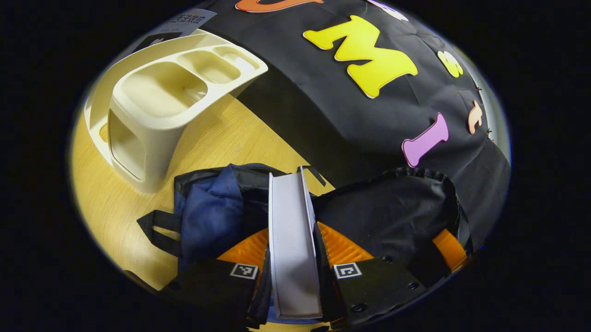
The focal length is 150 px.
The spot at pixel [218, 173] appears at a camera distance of 0.18m.
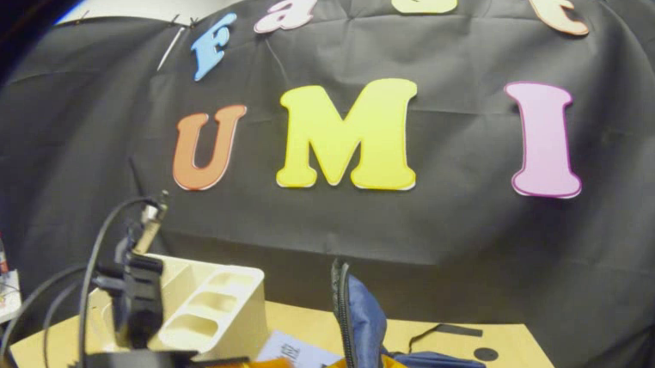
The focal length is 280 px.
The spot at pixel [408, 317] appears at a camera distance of 0.59m.
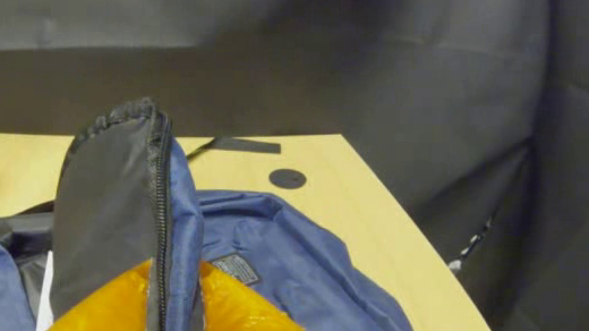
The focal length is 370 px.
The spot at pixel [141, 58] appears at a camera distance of 0.52m.
